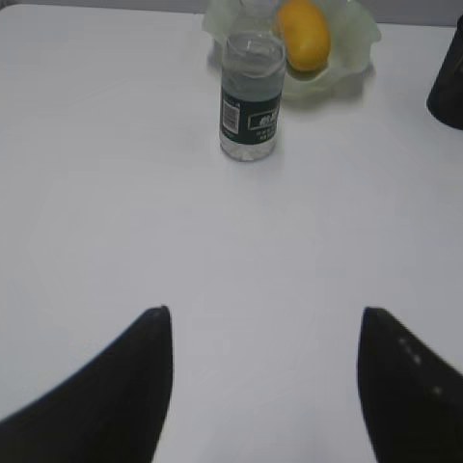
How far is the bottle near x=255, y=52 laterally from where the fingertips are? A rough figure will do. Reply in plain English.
Seen from the wrist camera, the bottle near x=255, y=52 is offset from the fingertips by 3 millimetres to the left.
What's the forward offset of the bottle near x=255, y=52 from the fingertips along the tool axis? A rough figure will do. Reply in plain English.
Along where the gripper points, the separation between its tips and the bottle near x=255, y=52 is 321 millimetres.
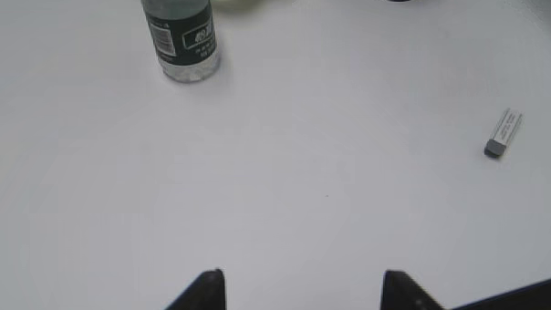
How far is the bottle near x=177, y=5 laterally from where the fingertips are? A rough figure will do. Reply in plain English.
Seen from the wrist camera, the bottle near x=177, y=5 is offset from the fingertips by 97 millimetres to the left.
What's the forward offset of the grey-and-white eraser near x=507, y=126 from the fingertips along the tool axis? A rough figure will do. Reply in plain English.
Along where the gripper points, the separation between its tips and the grey-and-white eraser near x=507, y=126 is 303 millimetres.
